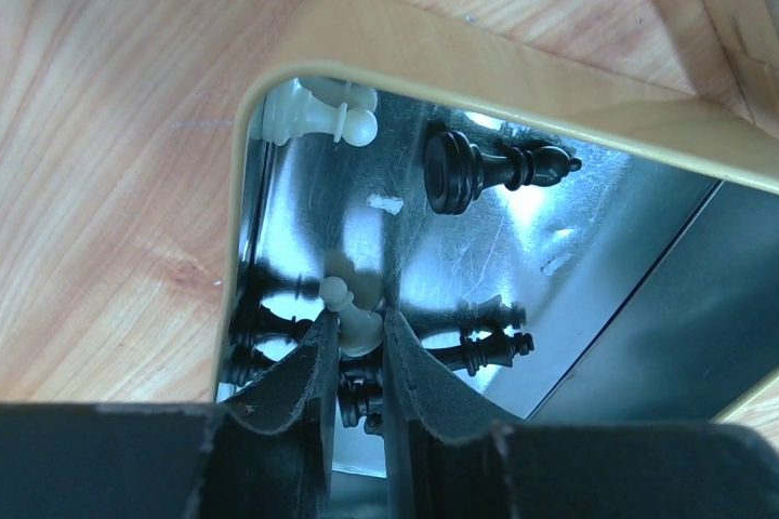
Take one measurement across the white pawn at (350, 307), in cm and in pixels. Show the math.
Physical size ≈ 2.6 cm
Opposite edges: (339, 278), (368, 352)
Size in pixels = sqrt((368 - 339)^2 + (352 - 278)^2) = 79 px
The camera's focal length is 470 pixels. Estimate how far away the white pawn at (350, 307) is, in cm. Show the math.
Depth = focal length * physical size / size in pixels = 470 * 2.6 / 79 = 15.5 cm
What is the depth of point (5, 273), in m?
0.148
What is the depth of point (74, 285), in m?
0.151
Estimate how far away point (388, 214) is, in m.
0.128
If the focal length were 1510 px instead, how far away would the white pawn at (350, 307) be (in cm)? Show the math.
Depth = focal length * physical size / size in pixels = 1510 * 2.6 / 79 = 49.7 cm
